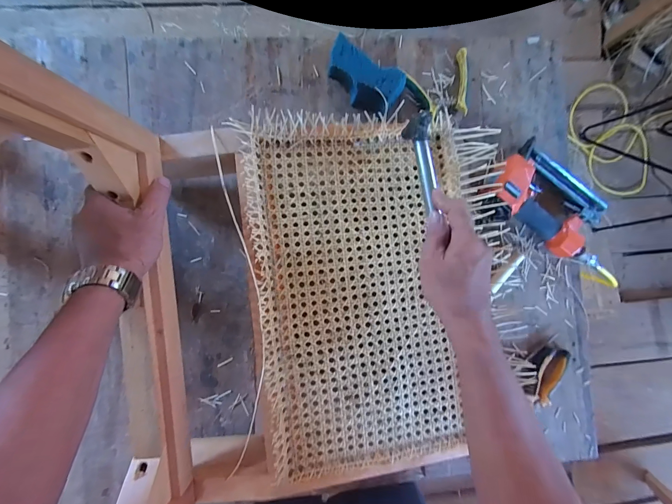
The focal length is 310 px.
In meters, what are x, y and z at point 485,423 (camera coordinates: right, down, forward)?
(0.143, 0.163, 0.296)

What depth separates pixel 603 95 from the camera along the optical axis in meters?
1.26

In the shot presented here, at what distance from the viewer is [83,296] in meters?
0.28

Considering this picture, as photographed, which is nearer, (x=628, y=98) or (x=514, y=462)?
(x=514, y=462)

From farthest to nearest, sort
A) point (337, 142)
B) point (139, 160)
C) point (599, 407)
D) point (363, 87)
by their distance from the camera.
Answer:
1. point (599, 407)
2. point (363, 87)
3. point (337, 142)
4. point (139, 160)

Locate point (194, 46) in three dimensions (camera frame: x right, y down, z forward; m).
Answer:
(-0.250, -0.365, 0.554)

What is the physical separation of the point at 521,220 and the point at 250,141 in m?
0.48

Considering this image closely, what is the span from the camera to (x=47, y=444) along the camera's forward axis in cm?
21.6

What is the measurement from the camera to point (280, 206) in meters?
0.42

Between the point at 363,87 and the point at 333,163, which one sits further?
the point at 363,87

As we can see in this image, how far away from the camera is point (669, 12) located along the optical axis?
3.643 ft

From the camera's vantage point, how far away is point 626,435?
4.491 ft

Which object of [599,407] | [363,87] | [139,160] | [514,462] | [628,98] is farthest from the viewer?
[599,407]

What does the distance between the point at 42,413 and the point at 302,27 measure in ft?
5.11

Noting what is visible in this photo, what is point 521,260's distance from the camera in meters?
0.55

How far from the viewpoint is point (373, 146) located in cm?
44.6

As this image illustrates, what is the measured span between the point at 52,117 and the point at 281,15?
1.42 m

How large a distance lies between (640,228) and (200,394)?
175.6 centimetres

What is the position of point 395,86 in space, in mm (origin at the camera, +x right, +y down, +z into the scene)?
(99, -278, 522)

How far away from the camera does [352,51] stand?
1.691 feet

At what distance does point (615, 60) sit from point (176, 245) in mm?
1758

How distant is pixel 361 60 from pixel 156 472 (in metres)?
0.64

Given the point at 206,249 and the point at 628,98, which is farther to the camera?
the point at 628,98
